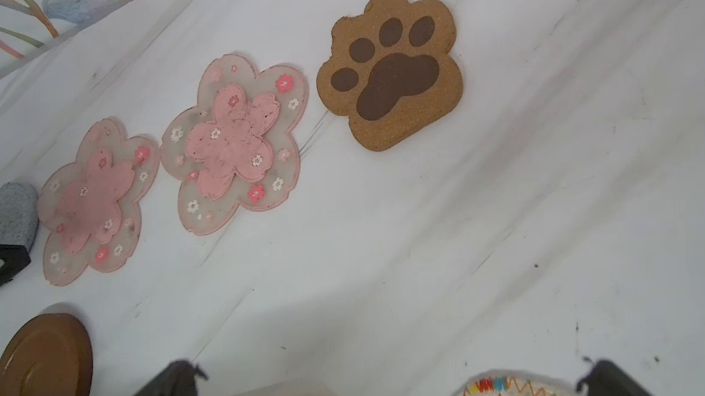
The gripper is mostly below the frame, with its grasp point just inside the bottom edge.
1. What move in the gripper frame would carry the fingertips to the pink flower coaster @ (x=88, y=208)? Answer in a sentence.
In the end effector's own frame, reaching the pink flower coaster @ (x=88, y=208) takes a move of 28.3 cm to the left, 12.6 cm down and 26.3 cm forward.
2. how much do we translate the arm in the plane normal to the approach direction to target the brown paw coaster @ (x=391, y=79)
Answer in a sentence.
The move is 0.8 cm to the right and 0.2 cm up.
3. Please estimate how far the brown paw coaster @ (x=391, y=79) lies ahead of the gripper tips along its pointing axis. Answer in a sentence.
It's 23.1 cm.
